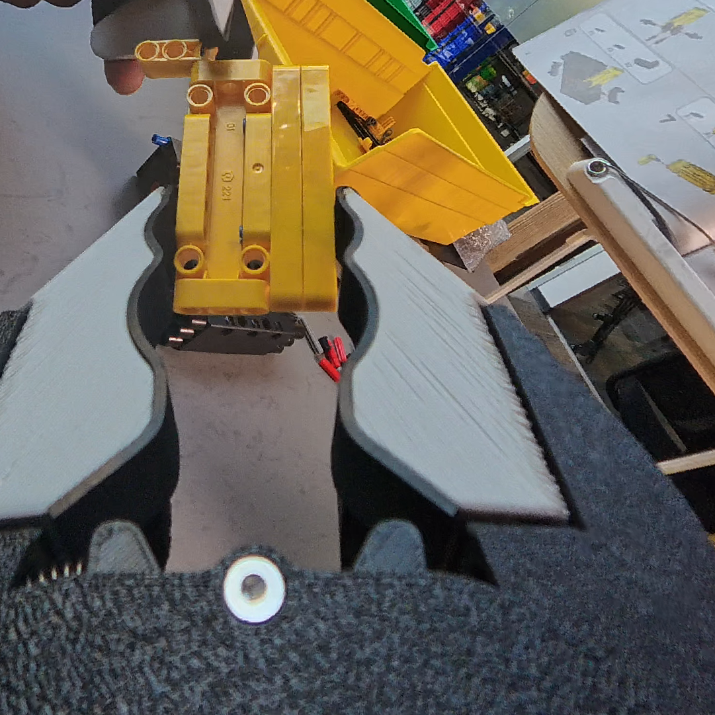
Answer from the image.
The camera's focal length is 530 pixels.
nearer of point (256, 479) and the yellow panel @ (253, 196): yellow panel @ (253, 196)
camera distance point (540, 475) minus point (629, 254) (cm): -26.8
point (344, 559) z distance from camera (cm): 25.5
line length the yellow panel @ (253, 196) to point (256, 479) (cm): 14.0
